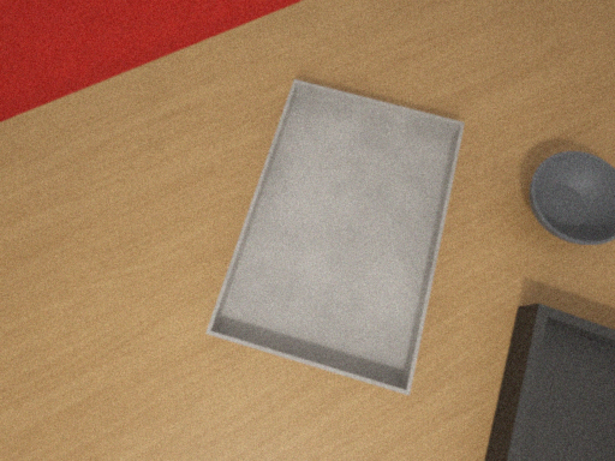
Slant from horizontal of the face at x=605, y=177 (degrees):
68°
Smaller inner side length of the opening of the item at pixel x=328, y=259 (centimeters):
17.2 centimeters
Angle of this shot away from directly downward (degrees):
16°
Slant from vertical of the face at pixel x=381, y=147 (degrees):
90°
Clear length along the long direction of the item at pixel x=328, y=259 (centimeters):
25.9 centimeters
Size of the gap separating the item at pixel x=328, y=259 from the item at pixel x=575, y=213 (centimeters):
7.0 centimeters
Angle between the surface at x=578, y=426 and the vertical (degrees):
90°
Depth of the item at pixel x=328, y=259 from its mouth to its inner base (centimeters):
2.1 centimeters
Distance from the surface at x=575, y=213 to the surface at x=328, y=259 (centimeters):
25.1 centimeters
